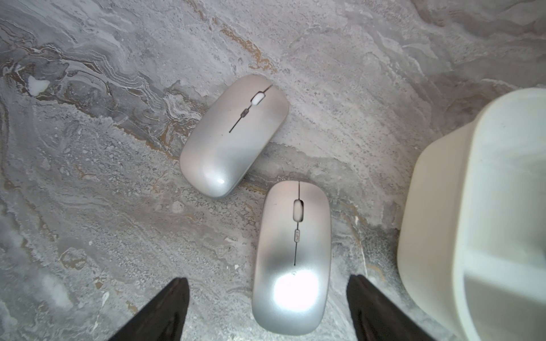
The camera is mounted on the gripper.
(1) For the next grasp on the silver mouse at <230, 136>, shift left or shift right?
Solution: My answer: left.
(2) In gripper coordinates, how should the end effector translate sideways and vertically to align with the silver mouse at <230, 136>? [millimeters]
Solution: It's 30 millimeters left and 44 millimeters up.
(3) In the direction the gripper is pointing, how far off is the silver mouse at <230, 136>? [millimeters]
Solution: That'd be 85 millimeters.
